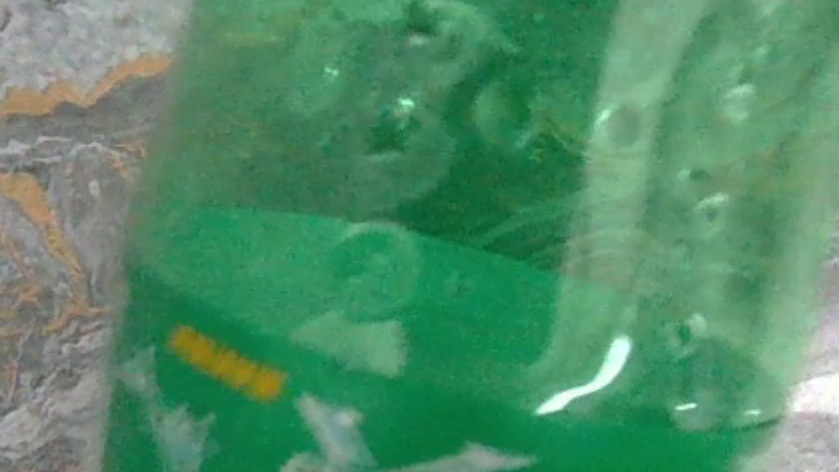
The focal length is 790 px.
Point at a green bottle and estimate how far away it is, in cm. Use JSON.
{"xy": [486, 205], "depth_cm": 10.2}
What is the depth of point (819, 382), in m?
0.108
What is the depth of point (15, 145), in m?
0.107
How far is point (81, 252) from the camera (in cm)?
11.0
